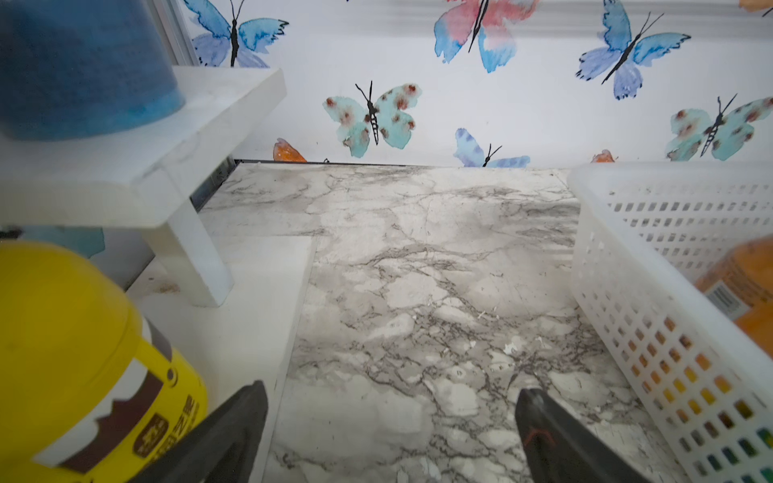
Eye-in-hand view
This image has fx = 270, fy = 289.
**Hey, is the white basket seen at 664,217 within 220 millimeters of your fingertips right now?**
no

